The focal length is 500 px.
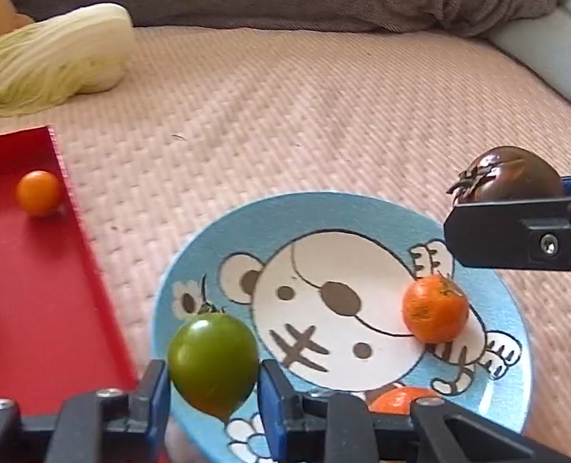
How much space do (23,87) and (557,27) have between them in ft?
2.37

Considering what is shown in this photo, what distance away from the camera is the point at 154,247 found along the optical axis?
1.010 ft

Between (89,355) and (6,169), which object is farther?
(6,169)

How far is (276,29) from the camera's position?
60.8 centimetres

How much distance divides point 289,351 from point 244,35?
17.61 inches

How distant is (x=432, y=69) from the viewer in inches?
22.46

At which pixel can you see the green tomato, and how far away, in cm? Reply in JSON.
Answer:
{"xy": [213, 368], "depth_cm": 14.0}

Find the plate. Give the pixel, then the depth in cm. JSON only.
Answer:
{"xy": [507, 307], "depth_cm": 27.0}

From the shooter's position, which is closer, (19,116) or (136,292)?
(136,292)

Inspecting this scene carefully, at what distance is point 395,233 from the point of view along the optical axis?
0.32 m

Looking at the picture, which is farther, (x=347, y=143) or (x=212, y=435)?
(x=347, y=143)

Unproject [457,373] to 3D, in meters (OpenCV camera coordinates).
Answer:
(0.099, 0.078, 0.264)

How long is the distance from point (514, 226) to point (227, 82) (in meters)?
0.40

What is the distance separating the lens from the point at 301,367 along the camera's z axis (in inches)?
10.15

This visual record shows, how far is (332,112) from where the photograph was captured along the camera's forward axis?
454 millimetres

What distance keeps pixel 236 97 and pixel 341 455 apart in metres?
0.41

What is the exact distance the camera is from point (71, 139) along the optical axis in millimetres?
384

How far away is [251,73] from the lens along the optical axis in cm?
48.9

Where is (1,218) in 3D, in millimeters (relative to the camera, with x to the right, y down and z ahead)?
(-195, -10, 307)
